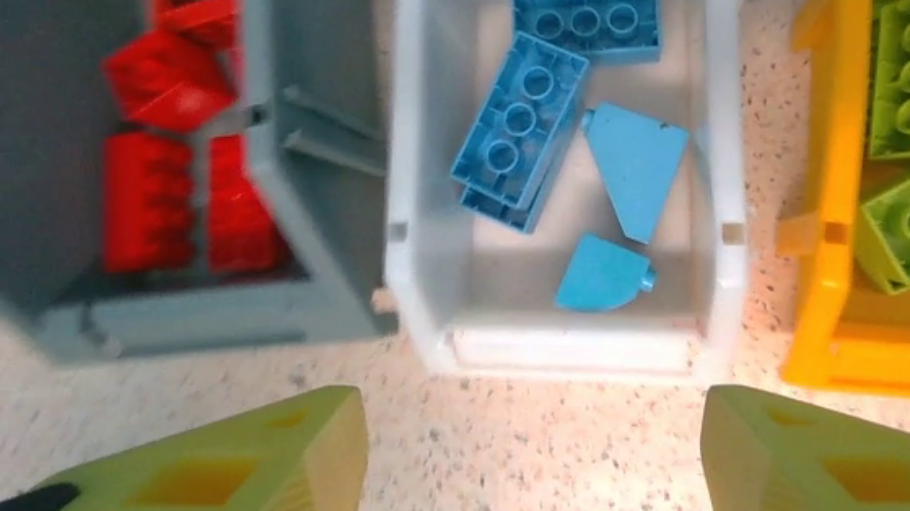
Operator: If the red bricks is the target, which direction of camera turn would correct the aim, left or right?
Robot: Left
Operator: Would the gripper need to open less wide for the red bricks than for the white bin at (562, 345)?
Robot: Yes
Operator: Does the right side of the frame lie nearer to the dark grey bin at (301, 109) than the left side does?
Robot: No
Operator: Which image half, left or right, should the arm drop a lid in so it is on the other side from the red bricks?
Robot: Right
